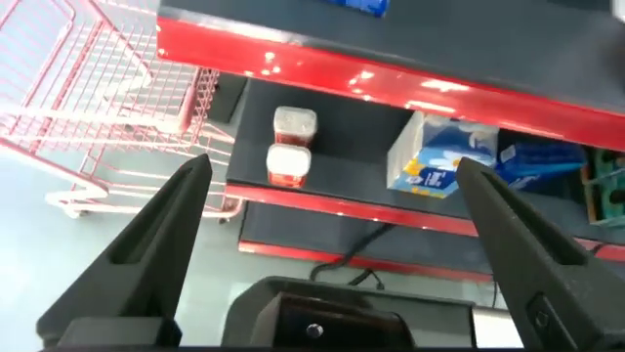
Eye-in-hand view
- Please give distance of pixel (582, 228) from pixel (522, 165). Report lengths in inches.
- The estimated distance from pixel (522, 165) to pixel (582, 228) is 12.0 inches.
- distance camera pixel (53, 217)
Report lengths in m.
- Pixel (53, 217) appears at a camera distance of 1.117 metres.
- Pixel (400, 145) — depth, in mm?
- The distance between the lens and pixel (400, 145) is 676 millimetres.
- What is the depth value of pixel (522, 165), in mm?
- Pixel (522, 165) appears at a camera distance of 634 millimetres.
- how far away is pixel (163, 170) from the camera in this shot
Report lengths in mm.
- Measured from the camera, pixel (163, 170) is 1172 millimetres away.
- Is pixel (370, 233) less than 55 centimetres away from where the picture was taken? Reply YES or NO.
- NO.
